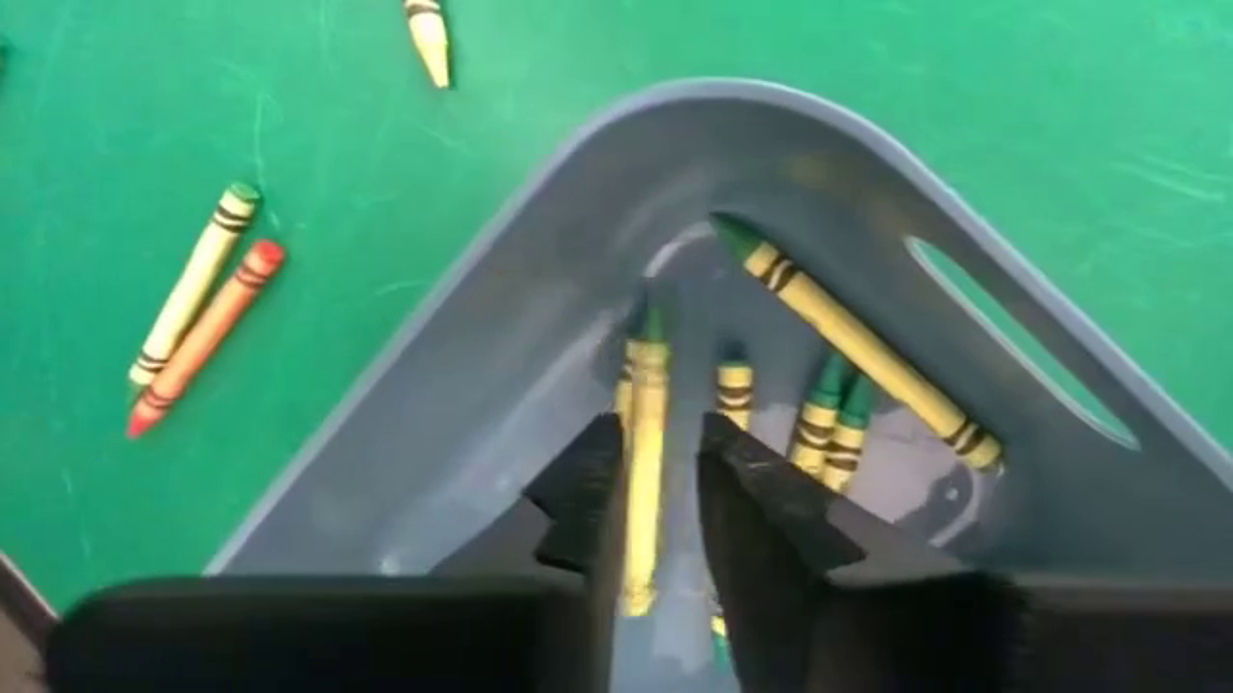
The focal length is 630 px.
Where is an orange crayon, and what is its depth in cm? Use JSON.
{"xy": [266, 253], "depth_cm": 19.2}
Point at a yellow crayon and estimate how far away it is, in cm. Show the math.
Pixel: (760, 256)
Endpoints: (714, 217), (992, 461)
Size in the image = sqrt((992 - 714)^2 + (461 - 217)^2) = 370 px
Physical size: about 9.1 cm
Depth = focal length * physical size / size in the image = 630 * 9.1 / 370 = 15.5 cm
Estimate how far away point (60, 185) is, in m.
0.212
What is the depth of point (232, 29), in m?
0.187
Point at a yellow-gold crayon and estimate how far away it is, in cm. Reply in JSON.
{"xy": [652, 355], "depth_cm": 15.6}
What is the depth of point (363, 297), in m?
0.193
